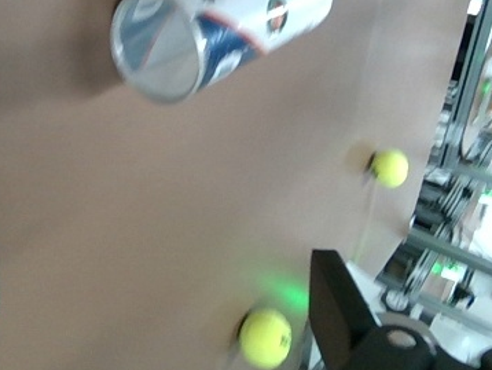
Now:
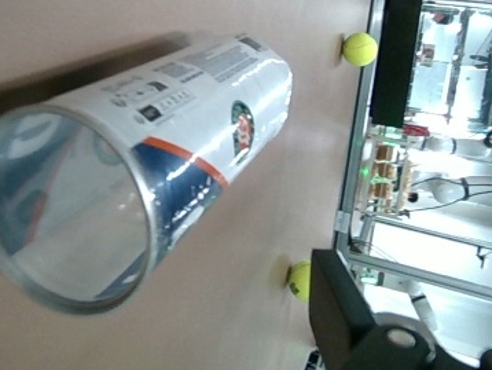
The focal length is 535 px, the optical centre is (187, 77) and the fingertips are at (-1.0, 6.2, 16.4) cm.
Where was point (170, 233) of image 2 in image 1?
[213, 69]
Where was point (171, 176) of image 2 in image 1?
[215, 37]
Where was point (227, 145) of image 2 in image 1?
[260, 25]
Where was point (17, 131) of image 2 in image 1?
[138, 3]
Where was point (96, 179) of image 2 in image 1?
[183, 37]
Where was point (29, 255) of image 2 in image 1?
[142, 71]
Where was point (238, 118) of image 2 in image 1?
[274, 8]
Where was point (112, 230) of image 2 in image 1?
[186, 66]
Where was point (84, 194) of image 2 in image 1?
[175, 45]
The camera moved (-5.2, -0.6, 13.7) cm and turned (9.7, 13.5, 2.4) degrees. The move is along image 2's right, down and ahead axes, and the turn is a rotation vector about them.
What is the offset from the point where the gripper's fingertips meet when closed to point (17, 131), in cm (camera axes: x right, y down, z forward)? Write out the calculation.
Match in image 1: (138, 3)
Lens distortion: small
With the camera's turn undone = (138, 3) rotated by (-9.7, -13.5, -2.4) degrees = (5, 98)
Disparity in y = 98 - 131 = -33 px
Pixels from centre = 98 - 77 = 21 px
Depth = (focal length * move down - pixels from centre * move ahead) / disparity = (535 * (-0.6) - 21 * 13.7) / (-33) = (-321 - 287.7) / (-33) = -608.7 / (-33) = 18.4 cm
Right of the camera = (x - centre x) * depth / focal length = (17 - 187) * 18.4 / 535 = -5.8 cm
Down from the camera = (y - centre y) * depth / focal length = (131 - 77) * 18.4 / 535 = 1.9 cm
From the fingertips = (right, down, depth) - fingertips = (-5.8, 1.9, 18.4) - (-1.0, 6.2, 16.4) = (-4.8, -4.3, 2.0) cm
Would closing now pinch that exact spot? no
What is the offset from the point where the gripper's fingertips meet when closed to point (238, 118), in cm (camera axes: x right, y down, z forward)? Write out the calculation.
Match in image 1: (274, 8)
Lens distortion: small
With the camera's turn undone = (274, 8) rotated by (-9.7, -13.5, -2.4) degrees = (146, 99)
Disparity in x = 146 - 238 = -92 px
Pixels from centre = 146 - 187 = -41 px
Depth = (focal length * move right - pixels from centre * move ahead) / disparity = (535 * (-5.2) - (-41) * 13.7) / (-92) = (-2782 - (-561.7)) / (-92) = -2220.3 / (-92) = 24.1 cm
Right of the camera = (x - centre x) * depth / focal length = (238 - 187) * 24.1 / 535 = 2.3 cm
Down from the camera = (y - centre y) * depth / focal length = (118 - 77) * 24.1 / 535 = 1.8 cm
From the fingertips = (right, down, depth) - fingertips = (2.3, 1.8, 24.1) - (-1.0, 6.2, 16.4) = (3.3, -4.4, 7.7) cm
Would closing now pinch that exact spot? no
